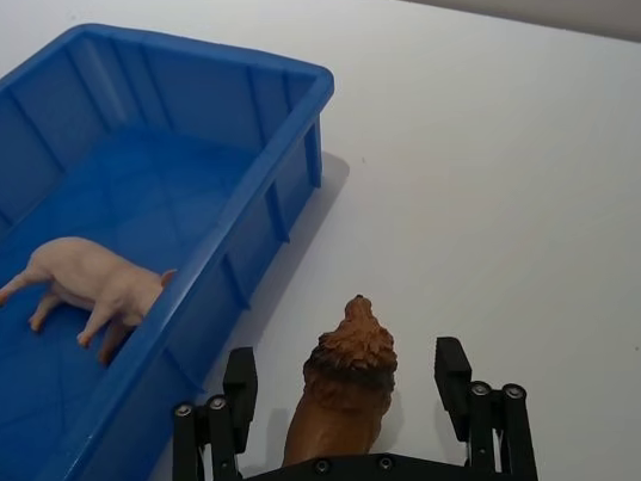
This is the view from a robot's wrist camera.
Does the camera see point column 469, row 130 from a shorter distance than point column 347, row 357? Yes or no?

No.

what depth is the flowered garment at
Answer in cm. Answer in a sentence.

I don't see any flowered garment in this image.

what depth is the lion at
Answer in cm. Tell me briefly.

Around 15.5 cm.

